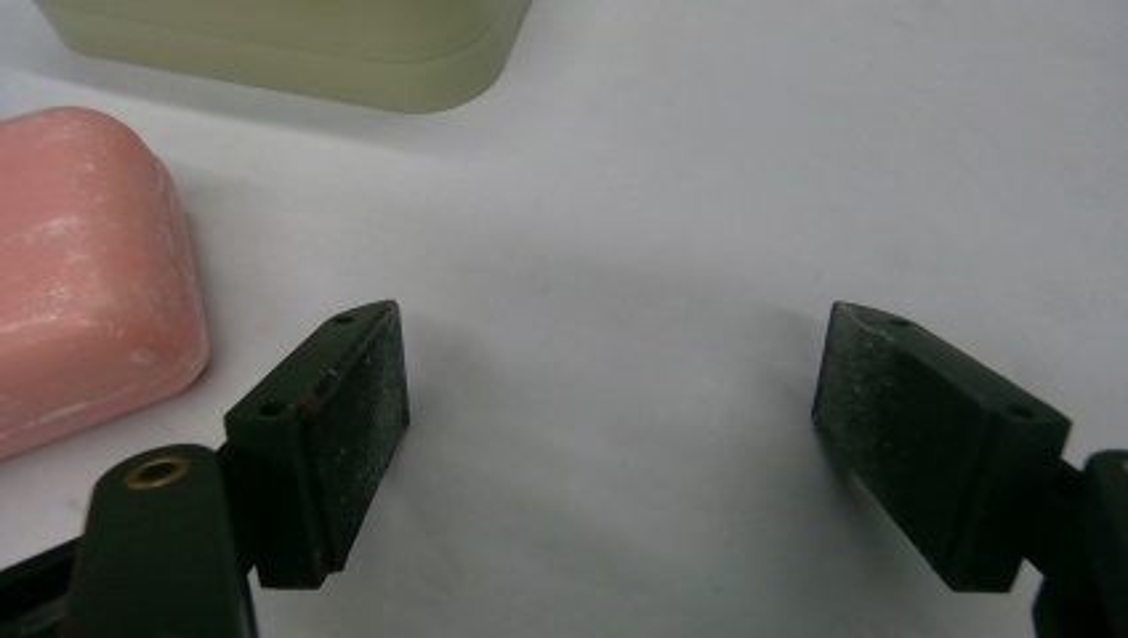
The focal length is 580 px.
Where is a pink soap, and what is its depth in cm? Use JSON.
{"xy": [81, 267], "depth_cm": 8.4}
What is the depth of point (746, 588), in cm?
9.1
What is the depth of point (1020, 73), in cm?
14.6
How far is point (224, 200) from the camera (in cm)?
12.6
